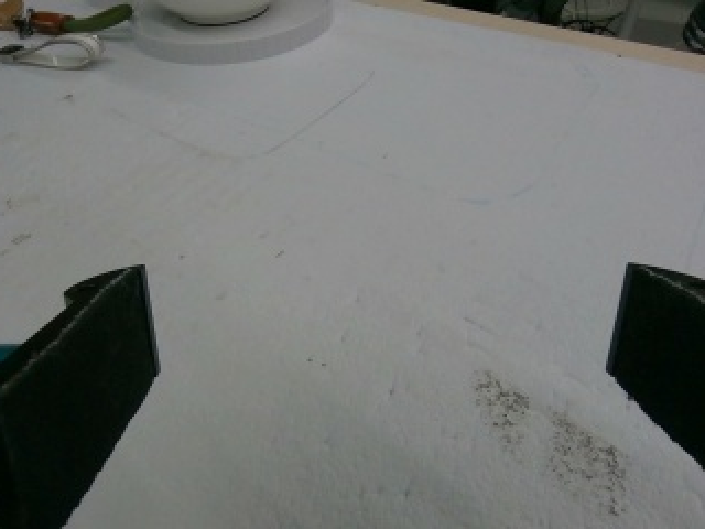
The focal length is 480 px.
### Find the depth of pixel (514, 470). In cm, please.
Its depth is about 14.6 cm.

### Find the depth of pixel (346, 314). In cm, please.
Its depth is about 18.7 cm.

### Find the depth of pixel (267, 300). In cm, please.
Its depth is about 19.2 cm.

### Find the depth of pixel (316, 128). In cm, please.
Its depth is about 28.1 cm.

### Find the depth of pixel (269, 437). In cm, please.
Its depth is about 15.3 cm.

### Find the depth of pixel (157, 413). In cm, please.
Its depth is about 15.9 cm.

